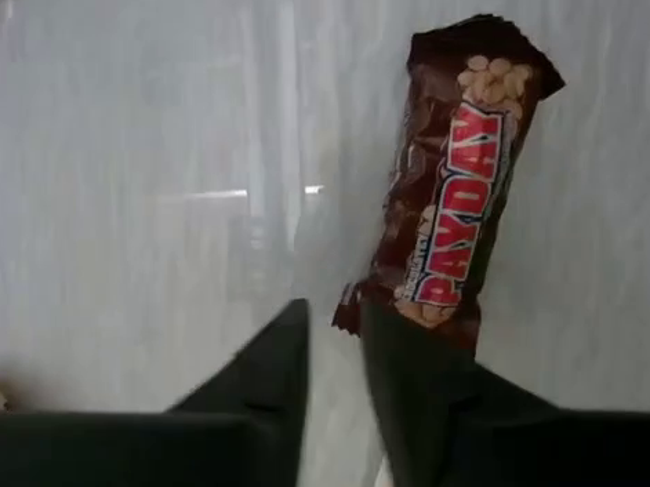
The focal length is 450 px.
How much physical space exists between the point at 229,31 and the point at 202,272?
0.081 metres

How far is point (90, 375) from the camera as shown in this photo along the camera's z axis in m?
0.163

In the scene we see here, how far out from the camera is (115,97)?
14.9 cm

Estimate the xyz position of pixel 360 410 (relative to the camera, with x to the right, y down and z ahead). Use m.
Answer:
(0.012, 0.058, 0.155)

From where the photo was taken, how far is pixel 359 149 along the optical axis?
144 millimetres

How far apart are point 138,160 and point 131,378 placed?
80 mm

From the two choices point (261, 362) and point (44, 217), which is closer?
point (261, 362)

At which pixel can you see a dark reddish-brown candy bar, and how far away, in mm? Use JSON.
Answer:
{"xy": [457, 189], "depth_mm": 115}

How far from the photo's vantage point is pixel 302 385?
8.2 cm

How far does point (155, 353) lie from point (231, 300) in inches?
1.43

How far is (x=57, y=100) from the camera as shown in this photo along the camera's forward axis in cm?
15.1

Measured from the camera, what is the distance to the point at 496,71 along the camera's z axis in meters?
0.112

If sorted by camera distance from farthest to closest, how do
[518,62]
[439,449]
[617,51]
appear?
[617,51], [518,62], [439,449]

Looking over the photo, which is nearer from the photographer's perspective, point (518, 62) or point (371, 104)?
point (518, 62)

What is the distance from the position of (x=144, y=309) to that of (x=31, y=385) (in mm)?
59

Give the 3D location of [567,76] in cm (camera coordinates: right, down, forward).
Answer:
(7.1, -4.9, 13.6)

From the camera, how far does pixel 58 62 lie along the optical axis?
150mm

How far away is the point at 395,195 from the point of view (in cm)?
12.1
